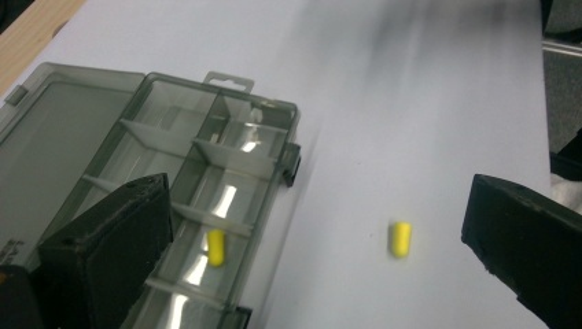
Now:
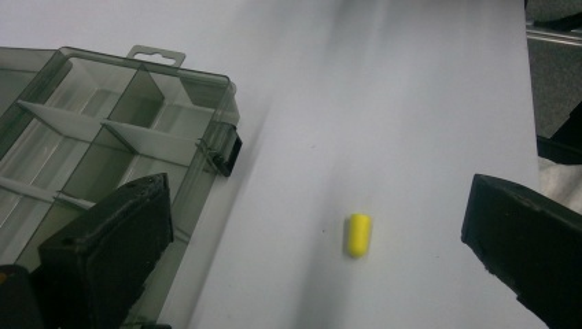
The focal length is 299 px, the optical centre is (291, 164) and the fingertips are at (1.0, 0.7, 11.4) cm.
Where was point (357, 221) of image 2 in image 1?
[399, 228]
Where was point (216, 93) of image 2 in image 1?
[282, 117]
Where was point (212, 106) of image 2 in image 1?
[276, 126]
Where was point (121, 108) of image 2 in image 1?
[205, 128]
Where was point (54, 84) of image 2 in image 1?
[141, 103]
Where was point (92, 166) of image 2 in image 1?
[188, 177]
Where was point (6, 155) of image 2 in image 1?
[107, 164]
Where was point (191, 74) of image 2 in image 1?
[261, 100]
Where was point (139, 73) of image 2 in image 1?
[218, 98]
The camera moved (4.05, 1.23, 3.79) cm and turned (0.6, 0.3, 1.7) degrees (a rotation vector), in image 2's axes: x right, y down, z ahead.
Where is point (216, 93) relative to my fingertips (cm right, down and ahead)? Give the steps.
Same point in image 1: (282, 117)
Lens distortion: small
With the camera's turn undone = (282, 117) rotated by (-0.6, -0.3, -1.7) degrees = (279, 121)
Disparity in x = 279 - 216 = 63 px
Pixels from centre = 279 - 291 = -12 px
Depth = (focal length · move right - pixels from centre · move ahead) / disparity = (299 · 4.05 - (-12) · 3.79) / 63 = (1210.95 - (-45.48)) / 63 = 1256.43 / 63 = 19.9 cm
Right of the camera = (x - centre x) · depth / focal length = (216 - 291) · 19.9 / 299 = -5.0 cm
Down from the camera = (y - centre y) · depth / focal length = (93 - 164) · 19.9 / 299 = -4.7 cm
Offset = (right, down, depth) - fingertips = (-5.0, -4.7, 19.9) - (1.0, 0.7, 11.4) = (-6.0, -5.4, 8.5) cm
Between the fingers? no
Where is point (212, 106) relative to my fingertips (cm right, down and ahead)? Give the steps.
Same point in image 1: (276, 126)
Lens distortion: small
With the camera's turn undone = (276, 126) rotated by (-0.6, -0.3, -1.7) degrees = (273, 130)
Disparity in x = 273 - 212 = 61 px
Pixels from centre = 273 - 291 = -18 px
Depth = (focal length · move right - pixels from centre · move ahead) / disparity = (299 · 4.05 - (-18) · 3.79) / 61 = (1210.95 - (-68.22)) / 61 = 1279.17 / 61 = 21.0 cm
Right of the camera = (x - centre x) · depth / focal length = (212 - 291) · 21.0 / 299 = -5.5 cm
Down from the camera = (y - centre y) · depth / focal length = (106 - 164) · 21.0 / 299 = -4.1 cm
Offset = (right, down, depth) - fingertips = (-5.5, -4.1, 21.0) - (1.0, 0.7, 11.4) = (-6.5, -4.8, 9.6) cm
Between the fingers? no
